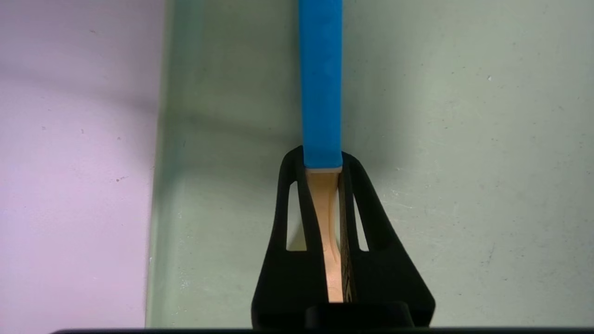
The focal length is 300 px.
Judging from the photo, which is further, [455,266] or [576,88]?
[455,266]

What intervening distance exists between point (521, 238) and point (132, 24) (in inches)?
7.19

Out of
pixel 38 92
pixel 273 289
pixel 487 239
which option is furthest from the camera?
pixel 487 239

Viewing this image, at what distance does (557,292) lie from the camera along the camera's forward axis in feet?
0.488

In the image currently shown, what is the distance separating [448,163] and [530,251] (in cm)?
6.5

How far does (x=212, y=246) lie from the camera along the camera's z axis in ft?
0.462

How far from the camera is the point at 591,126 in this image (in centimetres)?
11.2

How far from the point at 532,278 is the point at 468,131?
90 millimetres

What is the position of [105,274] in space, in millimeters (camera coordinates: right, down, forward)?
(-100, 55, 155)

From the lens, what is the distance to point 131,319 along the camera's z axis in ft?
0.555

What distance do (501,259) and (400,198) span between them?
0.063 metres

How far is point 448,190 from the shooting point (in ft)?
0.411

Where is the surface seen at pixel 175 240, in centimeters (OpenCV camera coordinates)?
(-5.7, 3.3, 13.9)

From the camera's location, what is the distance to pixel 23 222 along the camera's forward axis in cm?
14.2

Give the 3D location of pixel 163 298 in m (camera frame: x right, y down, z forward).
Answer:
(-0.071, 0.069, 0.158)

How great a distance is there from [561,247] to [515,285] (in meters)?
0.028

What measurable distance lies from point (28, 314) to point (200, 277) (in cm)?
11.1

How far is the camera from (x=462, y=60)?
103 mm

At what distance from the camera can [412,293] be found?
0.091 m

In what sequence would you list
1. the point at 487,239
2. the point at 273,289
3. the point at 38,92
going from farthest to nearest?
the point at 487,239 → the point at 38,92 → the point at 273,289

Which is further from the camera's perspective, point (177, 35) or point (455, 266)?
point (455, 266)

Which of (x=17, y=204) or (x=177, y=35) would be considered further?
(x=17, y=204)

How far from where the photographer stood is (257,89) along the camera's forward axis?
0.109 metres
